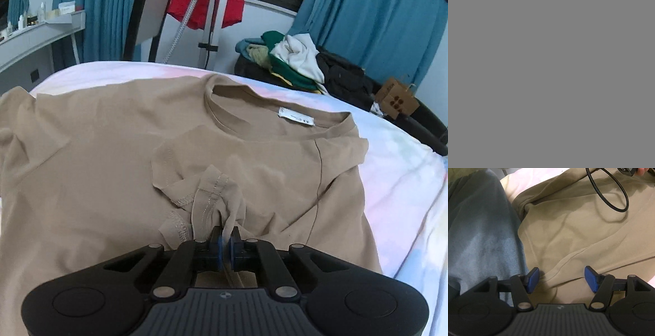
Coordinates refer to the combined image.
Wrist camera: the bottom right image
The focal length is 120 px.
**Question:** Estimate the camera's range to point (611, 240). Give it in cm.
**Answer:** 16.0 centimetres

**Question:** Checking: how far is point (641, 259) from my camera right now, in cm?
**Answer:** 13.9 centimetres

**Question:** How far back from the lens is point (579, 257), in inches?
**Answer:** 6.4 inches

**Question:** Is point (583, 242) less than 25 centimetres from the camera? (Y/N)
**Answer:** Y

